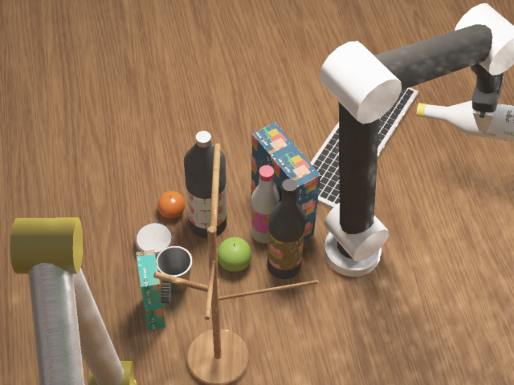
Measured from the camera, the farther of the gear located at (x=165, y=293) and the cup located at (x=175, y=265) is the cup.
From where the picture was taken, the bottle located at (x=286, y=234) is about 1.86 m away.
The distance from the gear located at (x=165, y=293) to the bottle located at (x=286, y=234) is 0.32 m.
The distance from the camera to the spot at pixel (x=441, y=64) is 1.63 m.
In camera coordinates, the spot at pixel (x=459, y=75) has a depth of 2.38 m.
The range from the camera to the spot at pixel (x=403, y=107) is 2.29 m.
